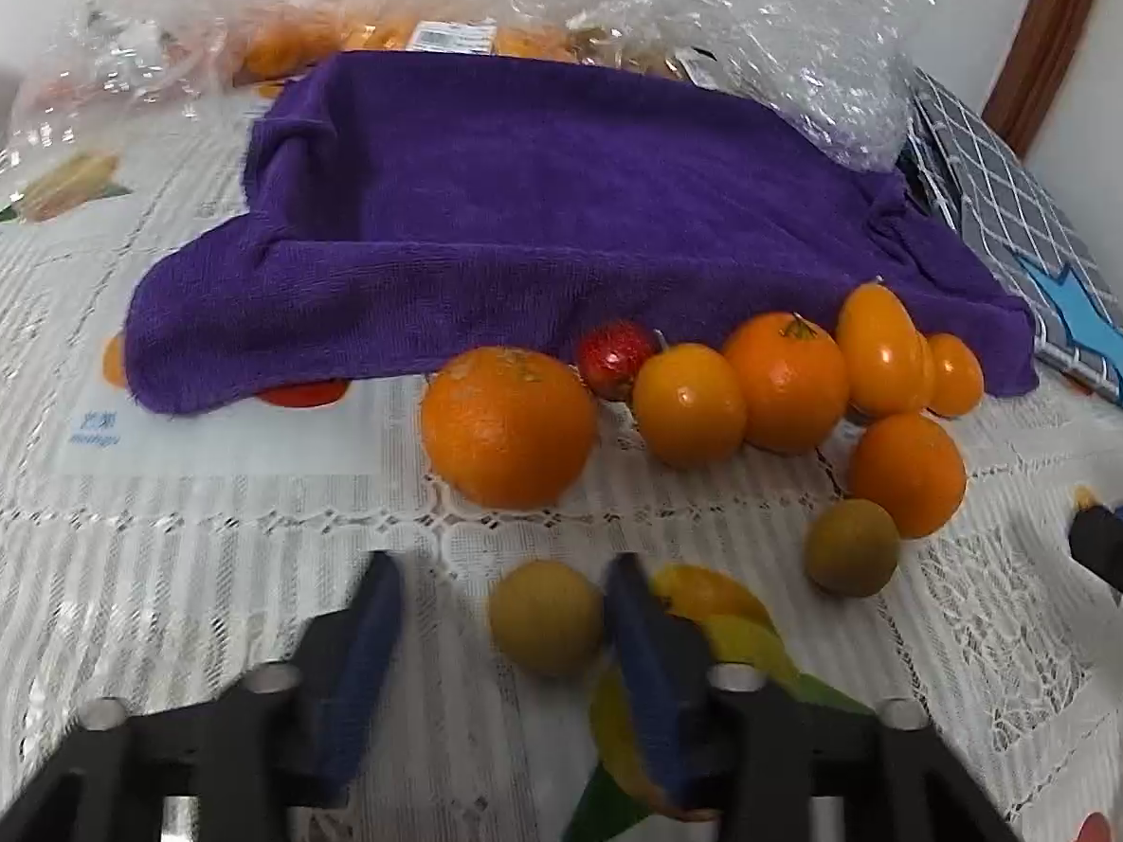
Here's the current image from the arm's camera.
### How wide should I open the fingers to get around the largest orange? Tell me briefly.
Around 4.2 centimeters, I'd say.

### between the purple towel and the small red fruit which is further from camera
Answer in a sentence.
The purple towel is farther.

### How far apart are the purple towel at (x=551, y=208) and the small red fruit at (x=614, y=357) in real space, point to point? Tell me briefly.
Looks like 10.0 centimeters.

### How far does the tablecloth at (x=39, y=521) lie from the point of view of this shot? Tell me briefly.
Looks like 11.8 centimeters.

